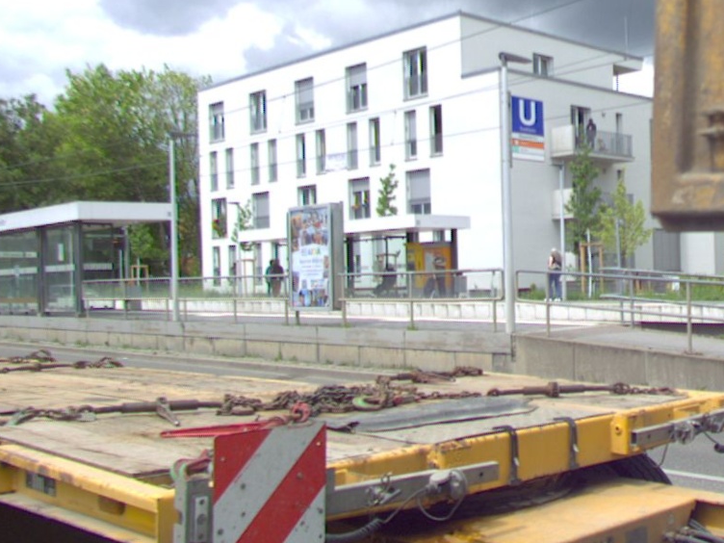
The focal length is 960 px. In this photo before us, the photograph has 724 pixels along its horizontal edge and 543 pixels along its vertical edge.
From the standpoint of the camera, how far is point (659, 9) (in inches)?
45.7

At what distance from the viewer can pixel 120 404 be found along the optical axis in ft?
18.1

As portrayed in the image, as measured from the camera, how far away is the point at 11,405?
5.56 meters

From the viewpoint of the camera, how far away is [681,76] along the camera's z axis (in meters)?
1.18

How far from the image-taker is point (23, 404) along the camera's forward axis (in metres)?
5.54

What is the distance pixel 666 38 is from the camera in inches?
46.2

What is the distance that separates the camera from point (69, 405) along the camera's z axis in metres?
5.40

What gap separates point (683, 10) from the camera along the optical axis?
1.16m

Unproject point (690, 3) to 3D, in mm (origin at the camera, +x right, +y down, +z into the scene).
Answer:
(417, -332, 1162)

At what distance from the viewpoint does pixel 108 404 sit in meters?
5.49
